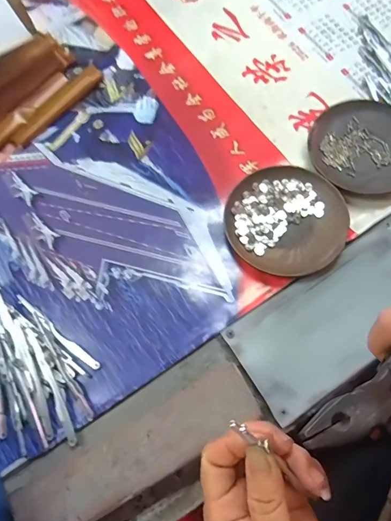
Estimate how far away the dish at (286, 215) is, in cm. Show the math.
Endpoints: (223, 221), (349, 221)
Actual size ≈ 12.1 cm
Size in the image = 349 - 223 = 126 px
Focal length ≈ 360 px
Distance = focal length * actual size / size in the image = 360 * 12.1 / 126 = 34.6 cm
